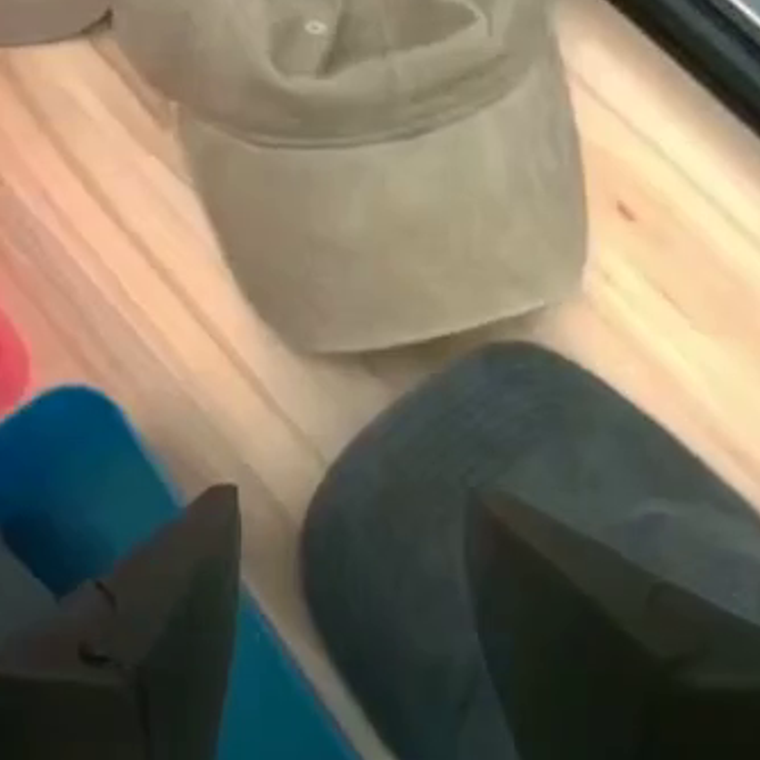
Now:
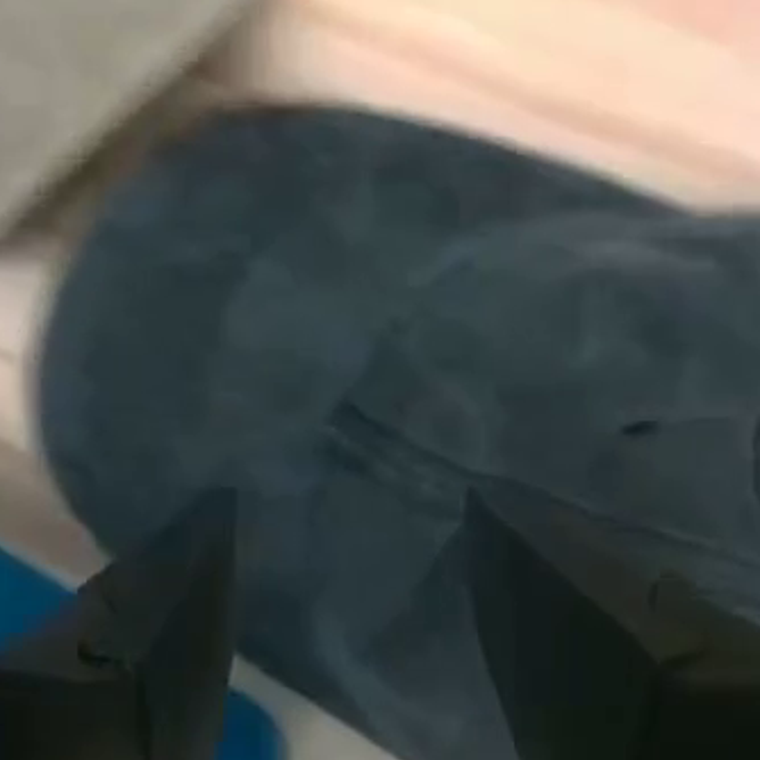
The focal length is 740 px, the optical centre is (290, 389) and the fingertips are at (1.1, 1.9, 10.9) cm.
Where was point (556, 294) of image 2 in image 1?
[721, 559]
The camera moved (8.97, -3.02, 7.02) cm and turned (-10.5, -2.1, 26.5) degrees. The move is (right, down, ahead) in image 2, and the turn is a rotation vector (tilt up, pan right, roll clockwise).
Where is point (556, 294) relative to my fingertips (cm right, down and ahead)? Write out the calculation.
In image 1: (721, 559)
Lens distortion: small
With the camera's turn undone = (721, 559) rotated by (10.5, 2.1, -26.5) degrees = (758, 208)
Disparity in x = 758 − 556 = 202 px
Pixels from centre = 758 − 290 = 468 px
Depth = (focal length × move right − pixels from centre × move ahead) ÷ disparity = (740 × 8.97 − 468 × 7.02) ÷ 202 = (6637.8 − 3285.36) ÷ 202 = 3352.44 ÷ 202 = 16.6 cm
Right of the camera = (x − centre x) × depth ÷ focal length = (556 − 290) × 16.6 ÷ 740 = 6.0 cm
Down from the camera = (y − centre y) × depth ÷ focal length = (294 − 389) × 16.6 ÷ 740 = -2.1 cm
Offset = (right, down, depth) − fingertips = (6.0, -2.1, 16.6) − (1.1, 1.9, 10.9) = (4.9, -4.0, 5.7) cm
Between the fingers? no
